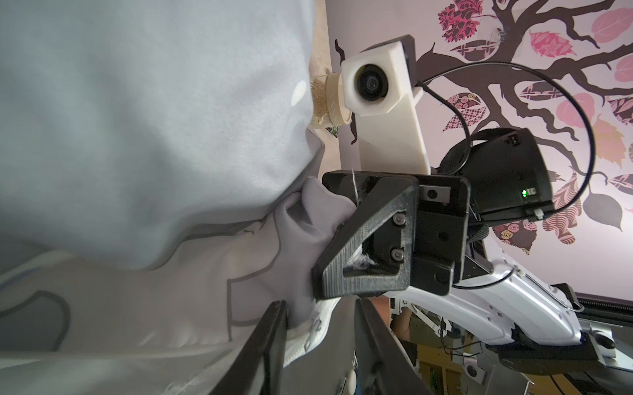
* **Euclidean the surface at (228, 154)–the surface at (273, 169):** 3 cm
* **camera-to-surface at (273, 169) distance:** 10 cm
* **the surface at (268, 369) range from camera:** 7 cm
